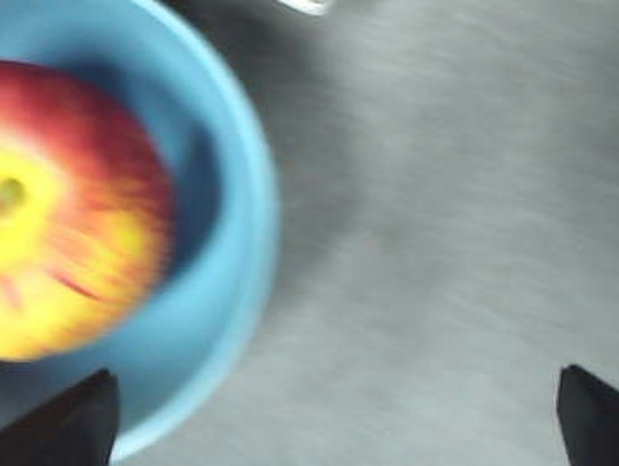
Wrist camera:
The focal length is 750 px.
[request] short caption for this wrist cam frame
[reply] Red and yellow apple in a blue bowl
[request] Kindly provide the distance between the surface at (332, 430) and the surface at (197, 207). Give it in cm.
[reply] That's roughly 7.8 cm.
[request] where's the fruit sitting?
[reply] It's in the blue bowl on the left, which rests on a grey surface.
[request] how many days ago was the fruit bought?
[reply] Can't tell from a photo when it was bought.
[request] How far is it from the surface at (292, 15) over to the counter at pixel (591, 147) (cm)?
[reply] Close to 10.0 cm.
